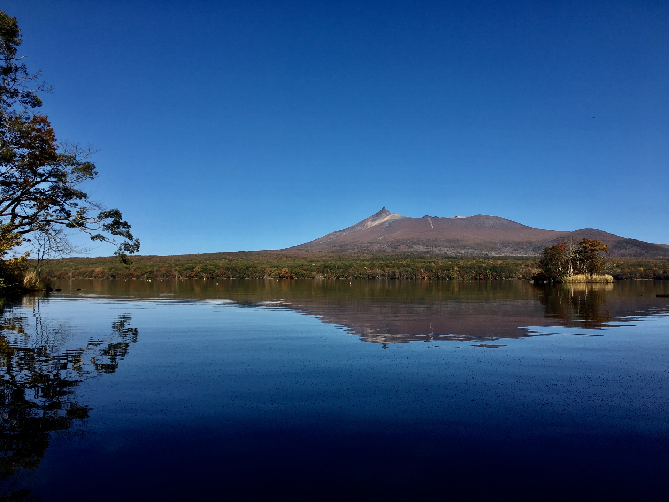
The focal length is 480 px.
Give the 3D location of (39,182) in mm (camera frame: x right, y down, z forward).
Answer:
(-16372, -3786, 26797)

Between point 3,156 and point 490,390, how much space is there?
24599 millimetres

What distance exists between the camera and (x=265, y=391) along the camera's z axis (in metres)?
8.89

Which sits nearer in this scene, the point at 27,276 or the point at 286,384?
the point at 286,384

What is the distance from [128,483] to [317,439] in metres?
2.37

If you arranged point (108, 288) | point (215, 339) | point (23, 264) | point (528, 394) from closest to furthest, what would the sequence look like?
point (528, 394), point (215, 339), point (23, 264), point (108, 288)

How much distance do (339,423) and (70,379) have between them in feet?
19.2

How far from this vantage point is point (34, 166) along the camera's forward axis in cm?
2584

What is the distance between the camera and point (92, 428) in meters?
6.83

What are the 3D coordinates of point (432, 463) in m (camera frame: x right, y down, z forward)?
(1.19, 2.58, 5.85)

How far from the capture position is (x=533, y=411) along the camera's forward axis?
25.7 feet

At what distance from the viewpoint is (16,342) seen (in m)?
14.2

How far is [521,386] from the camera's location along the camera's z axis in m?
9.37

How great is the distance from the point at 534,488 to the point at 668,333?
50.4 ft

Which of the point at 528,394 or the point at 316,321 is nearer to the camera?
the point at 528,394

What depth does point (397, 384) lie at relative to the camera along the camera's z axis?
9406 millimetres

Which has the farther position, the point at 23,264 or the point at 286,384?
the point at 23,264

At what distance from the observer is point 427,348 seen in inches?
530

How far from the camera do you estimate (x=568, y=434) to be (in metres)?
6.83

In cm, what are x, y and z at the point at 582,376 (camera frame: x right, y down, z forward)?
(533, 269, 1034)

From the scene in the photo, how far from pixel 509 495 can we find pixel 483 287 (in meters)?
58.6

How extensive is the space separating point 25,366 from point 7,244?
2130 centimetres

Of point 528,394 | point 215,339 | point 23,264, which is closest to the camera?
point 528,394
